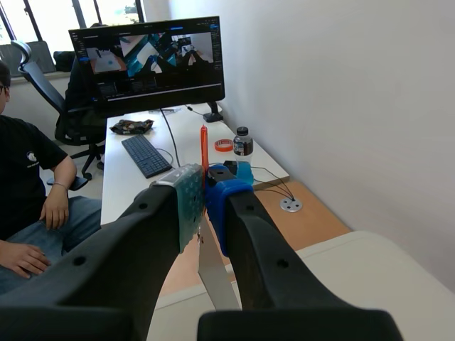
the monitor estimated length: 0.6 meters.
the monitor width across: 0.4 meters.
distance camera to the keyboard: 1.3 meters.
